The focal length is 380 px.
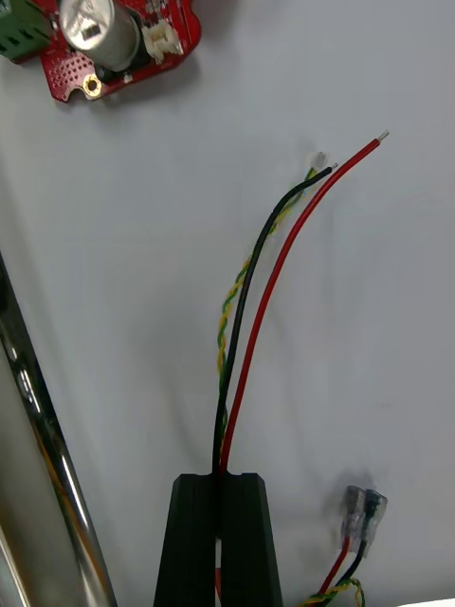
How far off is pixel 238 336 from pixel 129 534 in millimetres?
96

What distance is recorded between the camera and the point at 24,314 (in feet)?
0.442

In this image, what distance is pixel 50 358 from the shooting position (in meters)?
0.137

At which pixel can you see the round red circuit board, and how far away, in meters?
(104, 43), 0.094 meters

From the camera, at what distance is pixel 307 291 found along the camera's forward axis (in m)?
0.126

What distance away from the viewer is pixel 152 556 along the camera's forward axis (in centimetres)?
15.3

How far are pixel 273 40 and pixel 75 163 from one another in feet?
0.239

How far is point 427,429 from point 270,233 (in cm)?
9.1

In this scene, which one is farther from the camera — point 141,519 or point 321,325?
point 141,519

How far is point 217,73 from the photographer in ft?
0.375

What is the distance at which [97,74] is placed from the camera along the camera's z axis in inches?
4.36

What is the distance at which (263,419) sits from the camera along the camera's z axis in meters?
0.137

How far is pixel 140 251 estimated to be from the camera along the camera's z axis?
0.417 feet

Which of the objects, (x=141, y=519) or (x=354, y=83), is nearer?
(x=354, y=83)

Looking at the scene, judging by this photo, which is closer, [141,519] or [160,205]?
[160,205]

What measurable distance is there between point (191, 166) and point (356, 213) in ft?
0.182

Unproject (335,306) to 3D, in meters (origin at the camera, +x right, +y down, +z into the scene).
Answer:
(0.039, 0.001, 0.127)

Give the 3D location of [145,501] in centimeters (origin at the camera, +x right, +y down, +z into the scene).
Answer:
(-2.9, 7.9, 14.8)
